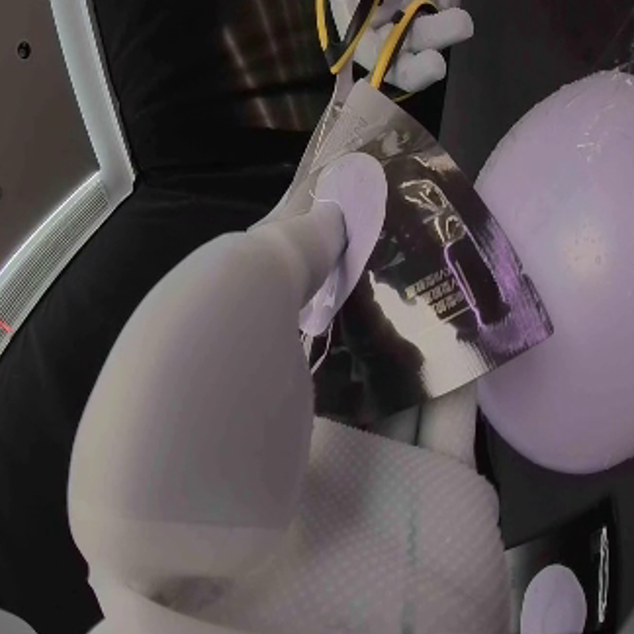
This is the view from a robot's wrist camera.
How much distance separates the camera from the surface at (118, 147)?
114.1 cm
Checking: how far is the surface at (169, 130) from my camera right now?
112.3 cm
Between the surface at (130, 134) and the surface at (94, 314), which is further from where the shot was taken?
the surface at (130, 134)
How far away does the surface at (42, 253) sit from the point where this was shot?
82.2 cm
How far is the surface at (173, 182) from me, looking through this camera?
128.0 cm
